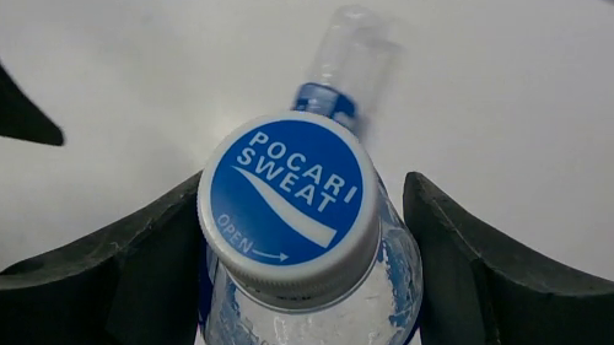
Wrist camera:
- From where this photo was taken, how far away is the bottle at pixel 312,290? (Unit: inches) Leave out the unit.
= 3.3
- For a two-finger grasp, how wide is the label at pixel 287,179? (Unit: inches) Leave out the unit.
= 1.1
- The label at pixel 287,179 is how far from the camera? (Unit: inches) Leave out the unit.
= 3.5
